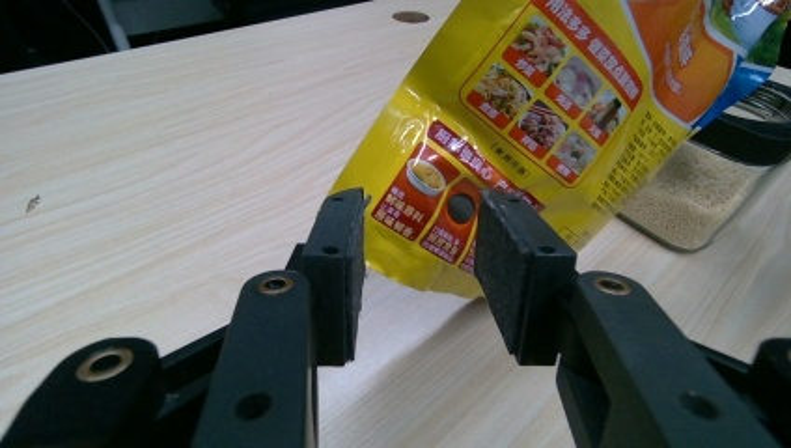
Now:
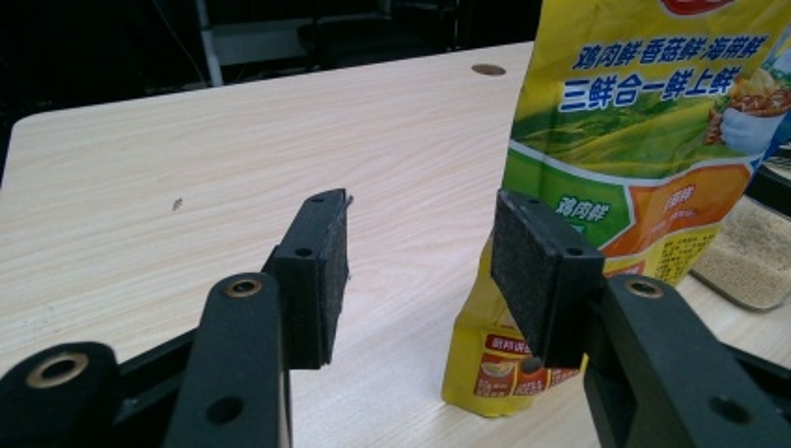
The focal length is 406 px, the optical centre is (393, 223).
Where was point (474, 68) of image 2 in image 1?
[395, 16]
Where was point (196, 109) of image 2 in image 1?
[65, 84]
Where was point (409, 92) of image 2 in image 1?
[323, 47]
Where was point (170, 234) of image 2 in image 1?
[22, 241]
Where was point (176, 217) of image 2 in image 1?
[31, 219]
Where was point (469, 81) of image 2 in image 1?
[389, 30]
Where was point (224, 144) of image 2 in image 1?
[100, 124]
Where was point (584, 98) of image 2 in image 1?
moved
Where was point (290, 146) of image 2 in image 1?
[181, 120]
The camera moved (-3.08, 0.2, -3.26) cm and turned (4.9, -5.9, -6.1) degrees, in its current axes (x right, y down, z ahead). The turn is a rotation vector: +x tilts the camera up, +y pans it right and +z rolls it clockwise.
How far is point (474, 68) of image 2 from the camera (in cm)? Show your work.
Same point in image 1: (395, 16)
Lens distortion: small
Without the rotation = (395, 16) rotated by (-4.9, 5.9, 6.1) degrees = (456, 60)
Disparity in x = 456 - 474 = -18 px
Pixels from centre = 456 - 393 = 63 px
Depth = (focal length * move right - pixels from centre * move ahead) / disparity = (406 * (-3.08) - 63 * (-3.26)) / (-18) = (-1250.48 - (-205.38)) / (-18) = -1045.1 / (-18) = 58.1 cm
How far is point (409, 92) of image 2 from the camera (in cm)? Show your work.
Same point in image 1: (323, 47)
Lens distortion: small
Without the rotation = (323, 47) rotated by (-4.9, 5.9, 6.1) degrees = (383, 84)
Disparity in x = 383 - 409 = -26 px
Pixels from centre = 383 - 393 = -10 px
Depth = (focal length * move right - pixels from centre * move ahead) / disparity = (406 * (-3.08) - (-10) * (-3.26)) / (-26) = (-1250.48 - 32.6) / (-26) = -1283.08 / (-26) = 49.3 cm
